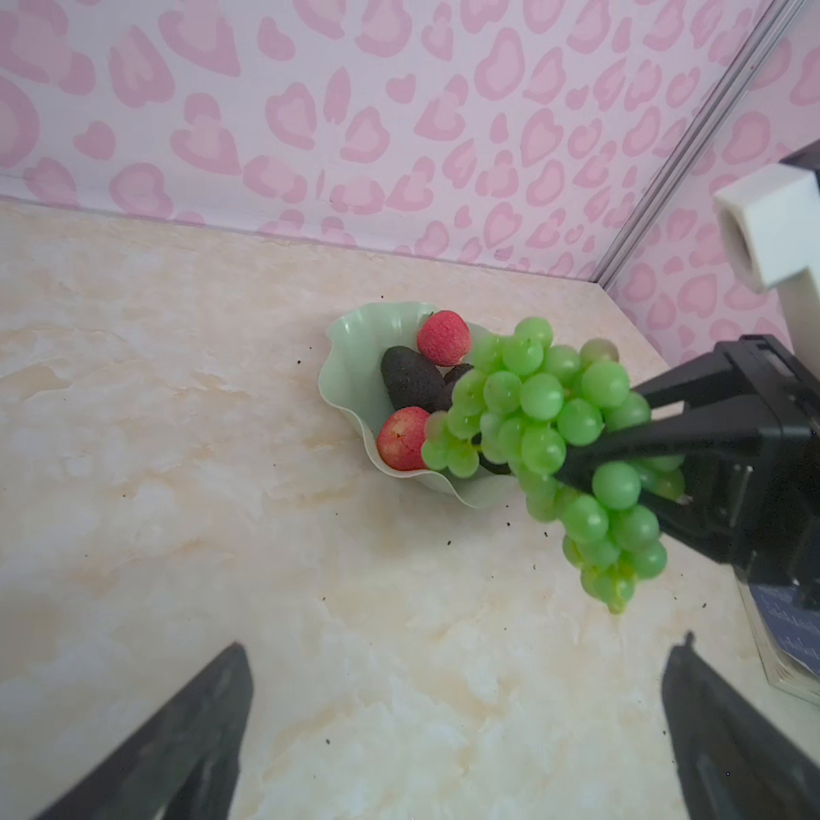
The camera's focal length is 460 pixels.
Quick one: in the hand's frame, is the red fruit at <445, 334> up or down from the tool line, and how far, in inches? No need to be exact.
down 2 in
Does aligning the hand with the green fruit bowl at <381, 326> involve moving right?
no
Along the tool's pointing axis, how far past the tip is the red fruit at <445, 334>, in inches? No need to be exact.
15 in
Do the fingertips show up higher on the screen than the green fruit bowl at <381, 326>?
no
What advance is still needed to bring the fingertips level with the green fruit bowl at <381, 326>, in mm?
384 mm
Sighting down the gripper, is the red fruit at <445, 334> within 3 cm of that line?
no
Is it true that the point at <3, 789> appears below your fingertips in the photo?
yes
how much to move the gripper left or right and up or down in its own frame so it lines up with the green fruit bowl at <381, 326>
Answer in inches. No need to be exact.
left 3 in, then down 2 in
